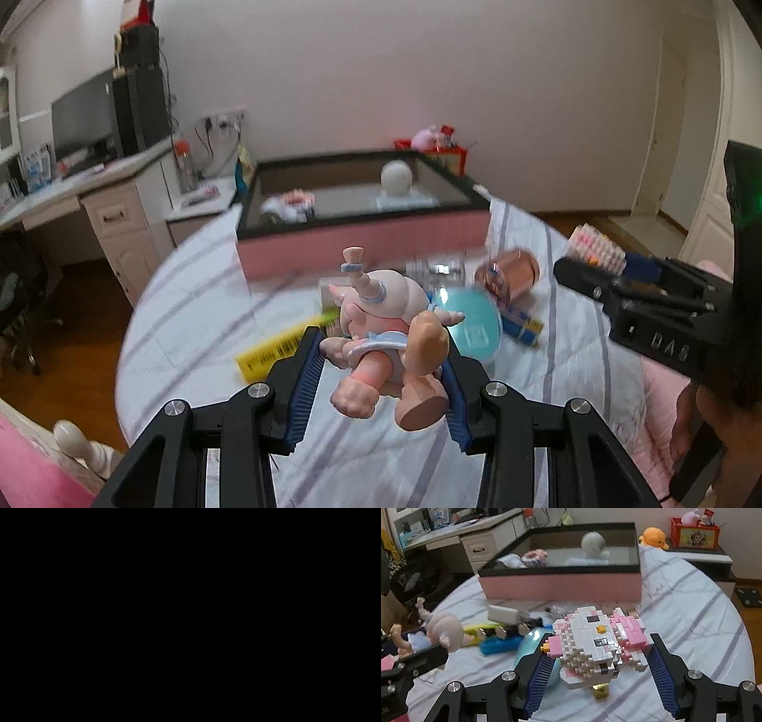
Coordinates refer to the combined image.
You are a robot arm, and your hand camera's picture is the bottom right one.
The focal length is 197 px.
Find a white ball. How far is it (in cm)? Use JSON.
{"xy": [593, 542], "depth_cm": 34.5}
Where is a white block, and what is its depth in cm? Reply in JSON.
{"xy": [504, 613], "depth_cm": 23.4}
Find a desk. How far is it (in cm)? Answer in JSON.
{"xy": [477, 539], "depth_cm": 104.8}
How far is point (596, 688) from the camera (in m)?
0.159
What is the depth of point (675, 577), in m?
0.327
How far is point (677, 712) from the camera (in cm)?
6.1
